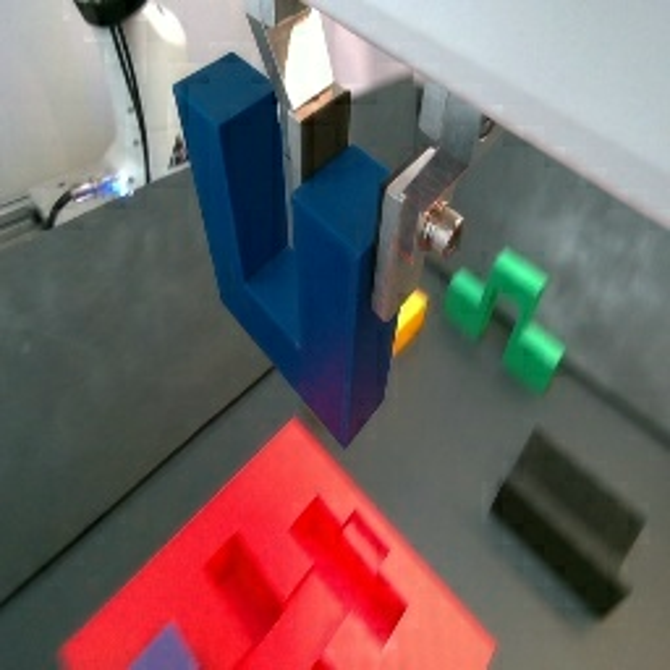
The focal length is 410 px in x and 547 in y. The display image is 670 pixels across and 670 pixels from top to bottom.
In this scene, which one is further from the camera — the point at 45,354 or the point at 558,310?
the point at 558,310

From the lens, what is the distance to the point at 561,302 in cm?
57.6

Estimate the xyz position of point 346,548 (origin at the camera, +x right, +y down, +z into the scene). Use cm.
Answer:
(1.8, 14.1, 36.4)

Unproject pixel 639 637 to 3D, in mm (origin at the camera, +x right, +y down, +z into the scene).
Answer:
(290, 209, 378)

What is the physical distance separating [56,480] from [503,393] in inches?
20.03

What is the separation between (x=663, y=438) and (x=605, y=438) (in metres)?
0.076

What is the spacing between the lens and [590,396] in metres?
0.543

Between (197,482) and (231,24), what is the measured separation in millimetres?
713

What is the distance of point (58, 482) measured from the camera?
379 mm

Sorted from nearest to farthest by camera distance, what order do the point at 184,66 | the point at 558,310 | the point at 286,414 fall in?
the point at 286,414 → the point at 184,66 → the point at 558,310

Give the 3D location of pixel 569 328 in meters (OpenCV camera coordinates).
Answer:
(0.338, -0.010, 0.568)

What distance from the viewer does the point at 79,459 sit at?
0.389 m

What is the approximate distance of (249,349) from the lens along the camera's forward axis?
1.646 ft

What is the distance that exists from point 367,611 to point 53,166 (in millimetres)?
803

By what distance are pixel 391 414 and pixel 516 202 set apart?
33.0 cm

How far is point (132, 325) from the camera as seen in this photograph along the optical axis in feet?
1.389

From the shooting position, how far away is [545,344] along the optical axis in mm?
524

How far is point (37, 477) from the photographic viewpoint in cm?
36.9

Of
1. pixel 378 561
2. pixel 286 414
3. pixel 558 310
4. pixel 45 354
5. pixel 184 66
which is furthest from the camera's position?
pixel 558 310

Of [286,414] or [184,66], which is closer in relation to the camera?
[286,414]

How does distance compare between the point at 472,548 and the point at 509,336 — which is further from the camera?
the point at 509,336

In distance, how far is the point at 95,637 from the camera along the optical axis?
29.6cm

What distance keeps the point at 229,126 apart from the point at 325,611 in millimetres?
286
